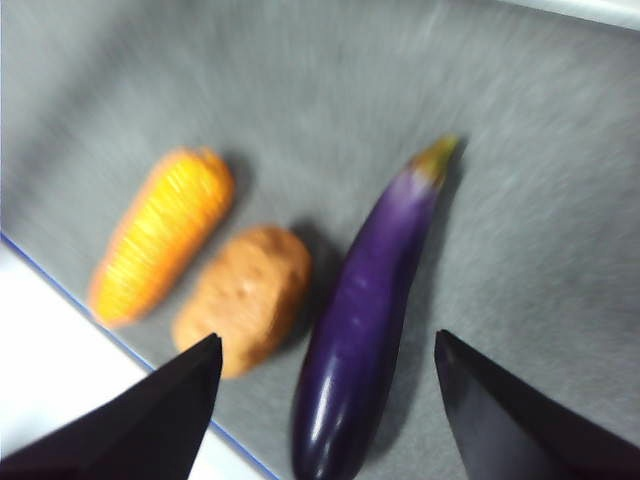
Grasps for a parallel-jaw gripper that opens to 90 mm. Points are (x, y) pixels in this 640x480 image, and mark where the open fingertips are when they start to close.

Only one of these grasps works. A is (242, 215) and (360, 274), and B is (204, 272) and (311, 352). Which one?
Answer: B

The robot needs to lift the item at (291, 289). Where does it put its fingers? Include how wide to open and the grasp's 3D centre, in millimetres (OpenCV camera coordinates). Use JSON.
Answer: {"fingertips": [[203, 348], [318, 263]], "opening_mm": 90, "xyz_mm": [-40, 41, 266]}

